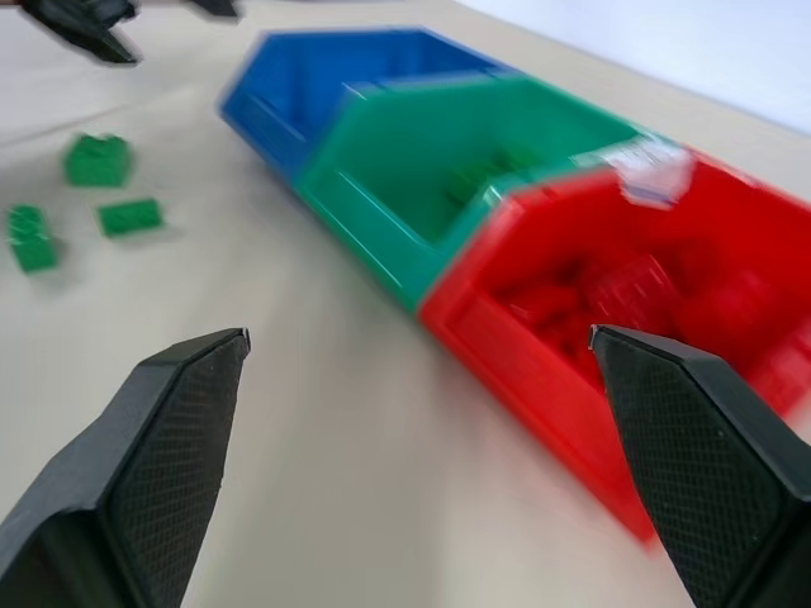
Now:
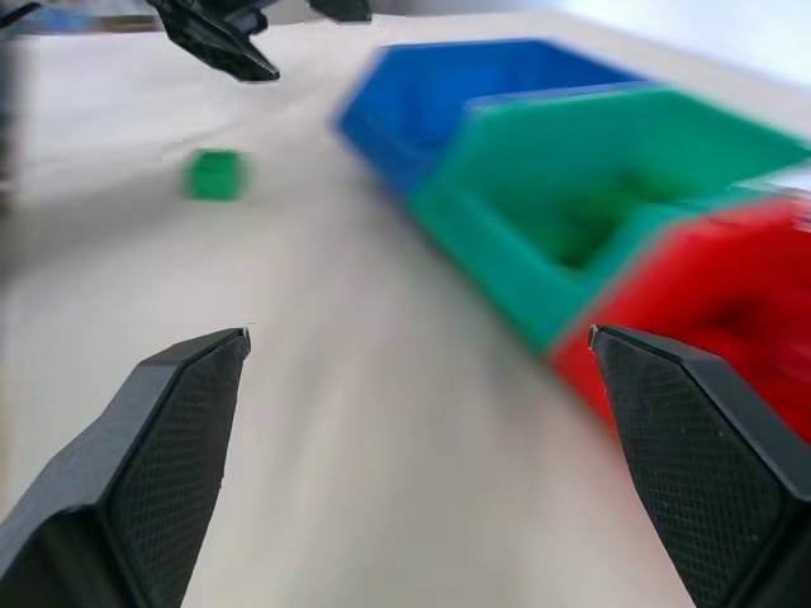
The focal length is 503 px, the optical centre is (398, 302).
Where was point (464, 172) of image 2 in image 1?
[343, 153]
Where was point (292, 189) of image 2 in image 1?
[182, 173]
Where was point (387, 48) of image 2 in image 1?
[272, 36]
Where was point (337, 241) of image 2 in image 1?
[229, 221]
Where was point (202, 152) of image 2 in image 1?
[84, 136]
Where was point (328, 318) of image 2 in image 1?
[222, 293]
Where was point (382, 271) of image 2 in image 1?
[273, 248]
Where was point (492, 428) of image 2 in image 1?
[373, 379]
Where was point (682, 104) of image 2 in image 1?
[536, 90]
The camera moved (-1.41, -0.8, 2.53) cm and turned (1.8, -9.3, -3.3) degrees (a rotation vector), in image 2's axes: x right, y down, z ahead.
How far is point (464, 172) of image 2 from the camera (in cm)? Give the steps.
In image 1: (343, 153)
Lens distortion: small
With the camera's turn undone = (343, 153) rotated by (-1.8, 9.3, 3.3) degrees = (433, 170)
Disparity in x = 433 - 464 = -31 px
Pixels from centre = 433 - 398 = 35 px
Depth = (focal length * move right - pixels from centre * move ahead) / disparity = (503 * (-1.41) - 35 * 2.53) / (-31) = (-709.23 - 88.55) / (-31) = -797.78 / (-31) = 25.7 cm
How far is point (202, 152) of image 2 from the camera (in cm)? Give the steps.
In image 1: (84, 136)
Lens distortion: small
With the camera's turn undone = (84, 136) rotated by (-1.8, 9.3, 3.3) degrees = (199, 152)
Disparity in x = 199 - 202 = -3 px, too small to triangulate
Depth: about 31.6 cm
